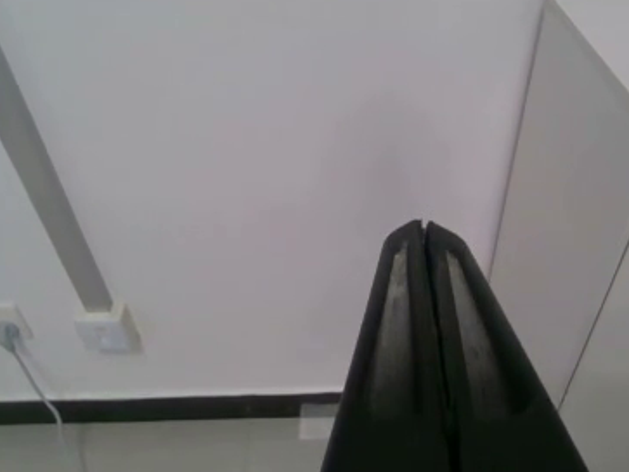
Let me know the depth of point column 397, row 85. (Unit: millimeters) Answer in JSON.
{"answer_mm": 566}
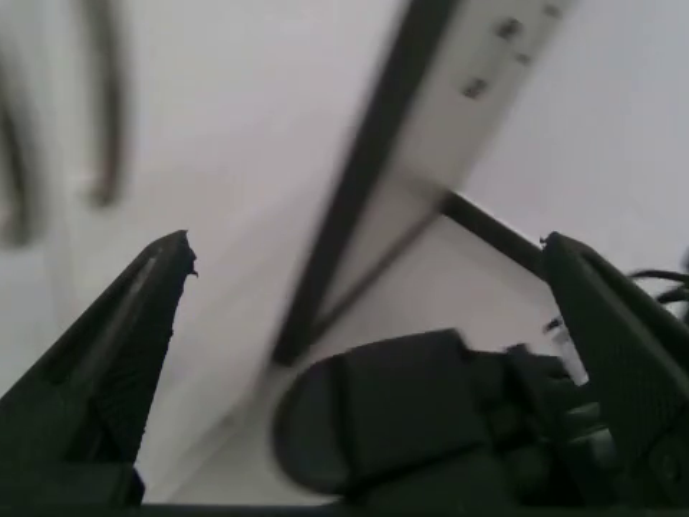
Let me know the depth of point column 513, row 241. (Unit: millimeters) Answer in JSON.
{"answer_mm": 1099}
